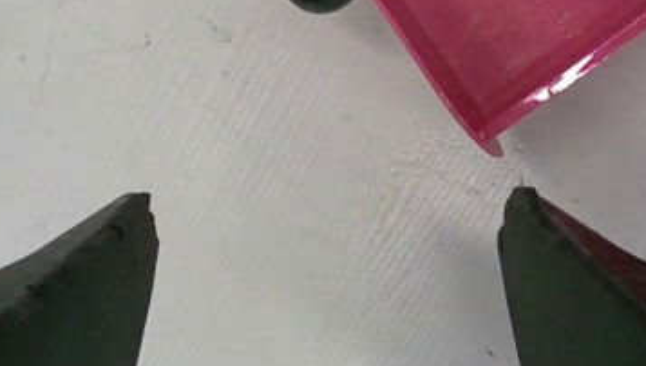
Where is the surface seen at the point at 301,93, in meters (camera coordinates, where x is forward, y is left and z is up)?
(0.354, 0.010, 0.041)

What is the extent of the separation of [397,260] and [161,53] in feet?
0.50

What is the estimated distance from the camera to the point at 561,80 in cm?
23.1

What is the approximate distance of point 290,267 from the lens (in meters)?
0.35

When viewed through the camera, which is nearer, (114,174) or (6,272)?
(6,272)

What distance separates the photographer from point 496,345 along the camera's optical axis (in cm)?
32.1

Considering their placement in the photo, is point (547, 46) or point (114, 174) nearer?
point (547, 46)

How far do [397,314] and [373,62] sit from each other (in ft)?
0.36

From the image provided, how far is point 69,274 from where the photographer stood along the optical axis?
103mm

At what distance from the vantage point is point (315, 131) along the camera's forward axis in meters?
0.35

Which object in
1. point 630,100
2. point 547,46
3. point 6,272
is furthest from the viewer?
point 630,100

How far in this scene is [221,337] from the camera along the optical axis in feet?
1.17

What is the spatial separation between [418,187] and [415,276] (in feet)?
0.12

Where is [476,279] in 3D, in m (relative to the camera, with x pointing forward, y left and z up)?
(0.325, -0.063, -0.039)

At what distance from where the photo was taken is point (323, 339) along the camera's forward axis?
1.123 ft

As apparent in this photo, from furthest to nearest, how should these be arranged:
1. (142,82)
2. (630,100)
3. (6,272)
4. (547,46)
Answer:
(142,82)
(630,100)
(547,46)
(6,272)

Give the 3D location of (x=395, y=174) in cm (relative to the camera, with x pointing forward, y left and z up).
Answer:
(33.9, -3.1, 0.4)

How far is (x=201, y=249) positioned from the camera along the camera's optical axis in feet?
1.19

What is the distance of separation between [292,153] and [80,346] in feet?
0.82

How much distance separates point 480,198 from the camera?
0.33 meters

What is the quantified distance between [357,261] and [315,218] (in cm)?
2.7

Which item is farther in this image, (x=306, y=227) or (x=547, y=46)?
(x=306, y=227)

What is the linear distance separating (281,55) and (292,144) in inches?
1.65
